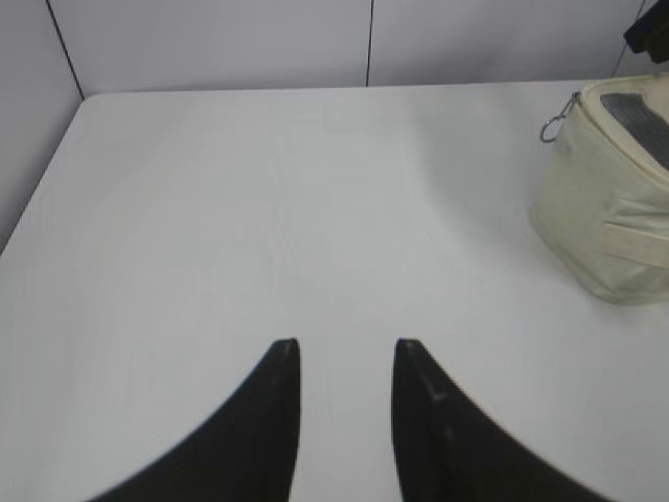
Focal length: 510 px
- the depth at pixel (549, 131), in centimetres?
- 64.2 centimetres.
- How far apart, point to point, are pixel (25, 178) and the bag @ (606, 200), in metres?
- 0.566 metres.
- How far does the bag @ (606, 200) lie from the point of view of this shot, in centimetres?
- 40.4 centimetres.
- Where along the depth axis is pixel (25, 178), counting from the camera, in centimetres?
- 55.5 centimetres.
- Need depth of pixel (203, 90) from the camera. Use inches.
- 27.7 inches.
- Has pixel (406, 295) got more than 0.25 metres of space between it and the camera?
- Yes.
